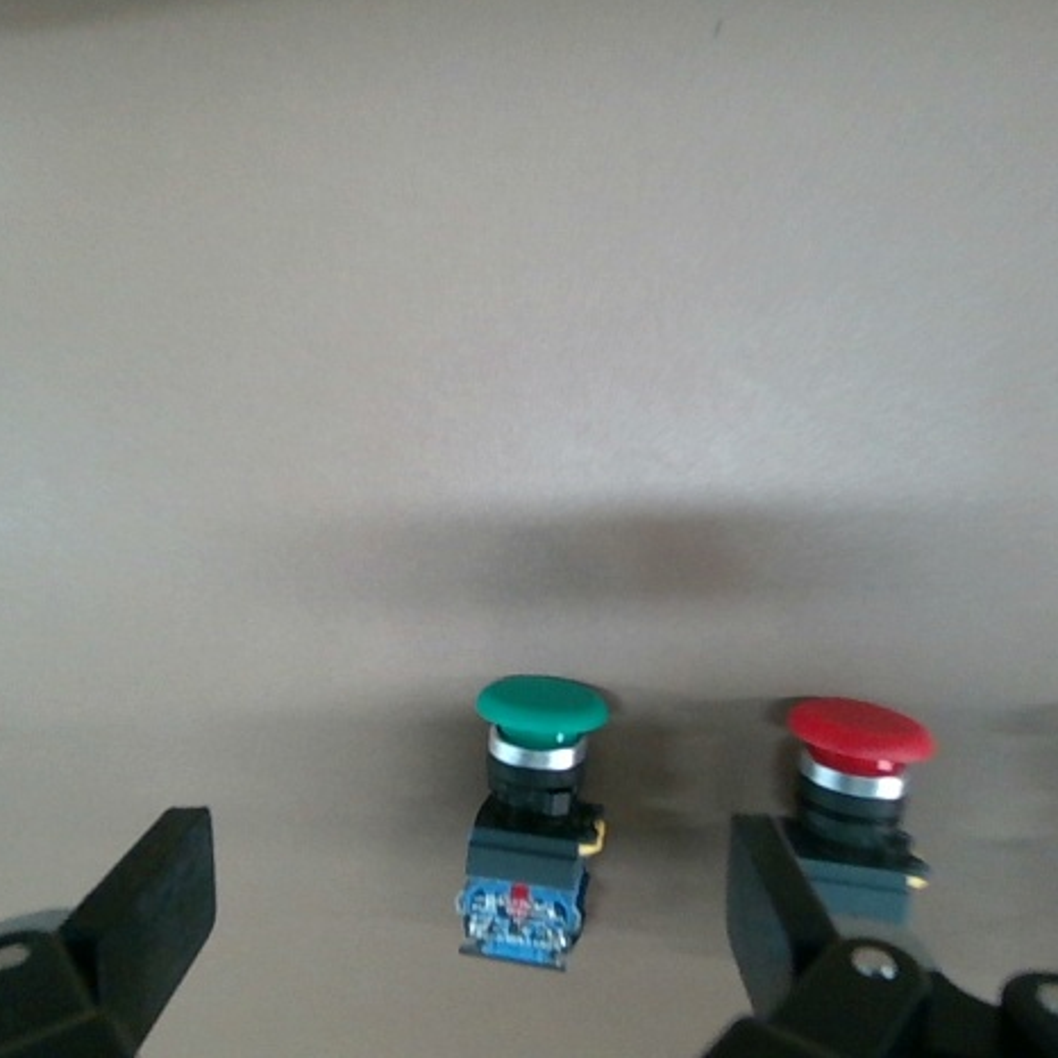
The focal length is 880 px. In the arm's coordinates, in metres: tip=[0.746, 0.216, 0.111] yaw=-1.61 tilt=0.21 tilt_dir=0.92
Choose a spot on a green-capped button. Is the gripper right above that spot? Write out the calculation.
Green-capped button: pixel (541, 813)
Going straight down, the gripper lands at: (547, 731)
Offset right in the picture ≈ -0.004 m
Offset up in the picture ≈ -0.026 m
Picture right, in the arm's axes = (cos(yaw), sin(yaw)) = (cos(-1.61), sin(-1.61)) = (-0.039, -0.999)
Picture up, in the arm's axes = (-sin(yaw), cos(yaw)) = (0.999, -0.039)
Move = offset right * picture right + offset up * picture up = -0.004 * (-0.039, -0.999) + (-0.026) * (0.999, -0.039) = (-0.026, 0.005) m
New position = tip + move = (0.746, 0.216) + (-0.026, 0.005) = (0.720, 0.221) m
Distance to move = sqrt((-0.026)^2 + 0.005^2) = 0.026 m
Lined up (within 0.02 m)? 0.026 >= 0.02, so no
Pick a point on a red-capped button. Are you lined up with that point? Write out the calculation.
Red-capped button: pixel (857, 791)
Going straight down, the gripper lands at: (547, 731)
Offset right in the picture ≈ 0.084 m
Offset up in the picture ≈ -0.015 m
Picture right, in the arm's axes = (cos(yaw), sin(yaw)) = (cos(-1.61), sin(-1.61)) = (-0.039, -0.999)
Picture up, in the arm's axes = (-sin(yaw), cos(yaw)) = (0.999, -0.039)
Move = offset right * picture right + offset up * picture up = 0.084 * (-0.039, -0.999) + (-0.015) * (0.999, -0.039) = (-0.018, -0.083) m
New position = tip + move = (0.746, 0.216) + (-0.018, -0.083) = (0.728, 0.133) m
Distance to move = sqrt((-0.018)^2 + (-0.083)^2) = 0.085 m
Lined up (within 0.02 m)? 0.085 >= 0.02, so no
